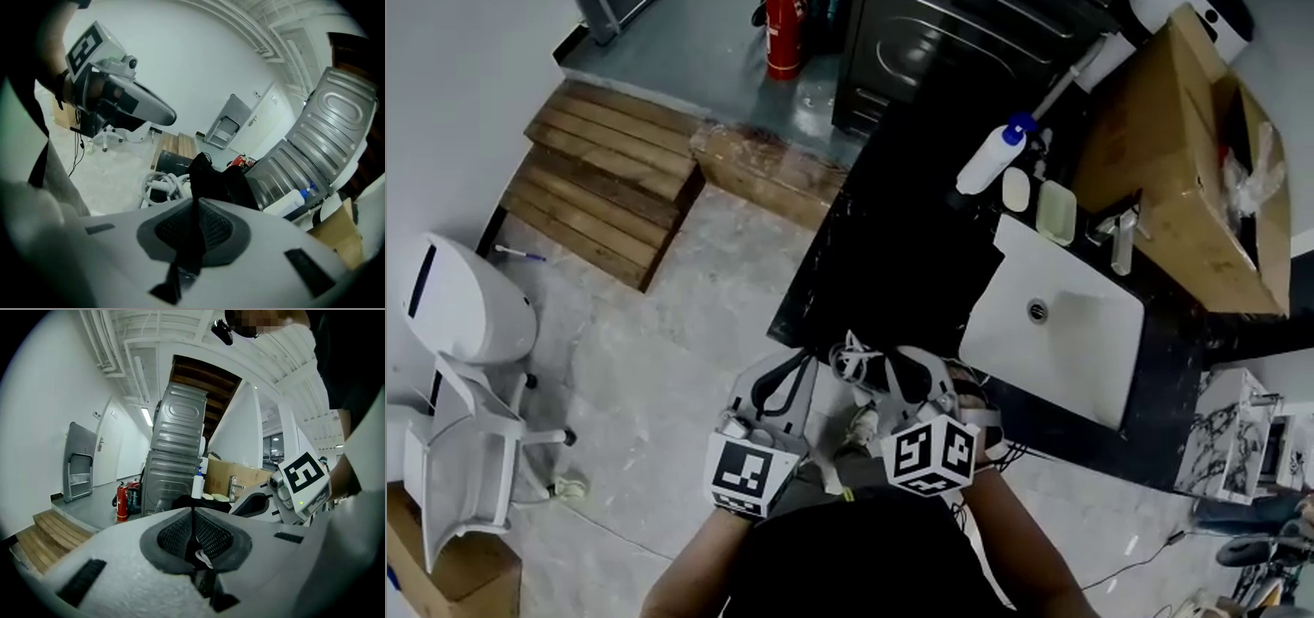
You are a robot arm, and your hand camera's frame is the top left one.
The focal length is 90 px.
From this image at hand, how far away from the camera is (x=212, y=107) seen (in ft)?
5.689

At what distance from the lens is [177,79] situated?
4.373 feet

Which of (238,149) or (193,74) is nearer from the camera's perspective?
(193,74)

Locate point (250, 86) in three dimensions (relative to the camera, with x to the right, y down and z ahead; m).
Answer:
(1.173, -1.403, 1.498)

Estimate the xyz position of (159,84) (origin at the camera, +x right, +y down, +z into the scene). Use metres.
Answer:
(-0.637, -1.218, 1.345)

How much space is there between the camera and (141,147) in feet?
4.449

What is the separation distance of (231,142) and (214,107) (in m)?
1.101

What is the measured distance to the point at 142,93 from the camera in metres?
0.083

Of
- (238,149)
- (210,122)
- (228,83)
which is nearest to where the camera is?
(228,83)

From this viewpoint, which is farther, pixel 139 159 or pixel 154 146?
pixel 154 146

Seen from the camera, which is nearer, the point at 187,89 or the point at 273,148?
the point at 273,148

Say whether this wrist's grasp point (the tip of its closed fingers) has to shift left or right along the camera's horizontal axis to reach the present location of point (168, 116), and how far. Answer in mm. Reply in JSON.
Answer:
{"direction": "left", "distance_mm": 29}

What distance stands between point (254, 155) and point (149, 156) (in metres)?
3.142

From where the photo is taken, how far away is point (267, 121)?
2066 mm

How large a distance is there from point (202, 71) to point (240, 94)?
91.8 centimetres

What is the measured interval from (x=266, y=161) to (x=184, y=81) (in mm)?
1725

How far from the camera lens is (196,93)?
1.540 metres

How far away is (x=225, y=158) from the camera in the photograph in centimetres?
197.4

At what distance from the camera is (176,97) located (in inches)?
60.10

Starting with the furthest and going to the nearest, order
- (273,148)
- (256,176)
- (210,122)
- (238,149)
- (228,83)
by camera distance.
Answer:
1. (238,149)
2. (210,122)
3. (228,83)
4. (256,176)
5. (273,148)

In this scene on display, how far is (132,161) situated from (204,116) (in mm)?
1584

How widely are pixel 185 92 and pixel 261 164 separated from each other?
5.417 feet

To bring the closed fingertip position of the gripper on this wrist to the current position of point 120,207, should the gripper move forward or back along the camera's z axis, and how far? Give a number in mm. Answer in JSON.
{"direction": "forward", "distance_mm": 595}

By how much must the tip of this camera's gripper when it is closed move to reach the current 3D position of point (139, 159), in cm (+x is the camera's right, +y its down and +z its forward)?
(-79.5, 3.6, 108.8)

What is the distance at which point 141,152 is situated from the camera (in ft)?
4.223

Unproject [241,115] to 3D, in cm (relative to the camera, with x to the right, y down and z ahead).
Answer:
(96.8, -77.8, 170.4)

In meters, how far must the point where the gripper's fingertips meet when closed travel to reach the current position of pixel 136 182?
1.138
